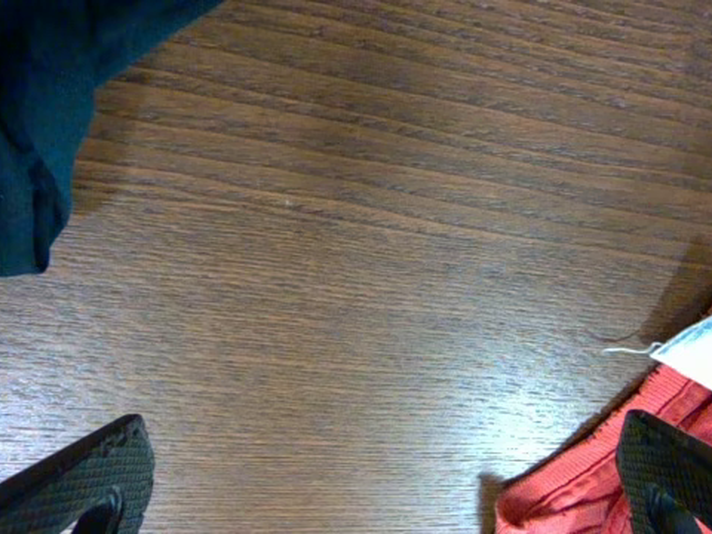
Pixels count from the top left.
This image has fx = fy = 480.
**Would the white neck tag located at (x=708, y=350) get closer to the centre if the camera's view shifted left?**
no

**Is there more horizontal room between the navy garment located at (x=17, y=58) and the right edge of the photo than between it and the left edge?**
yes

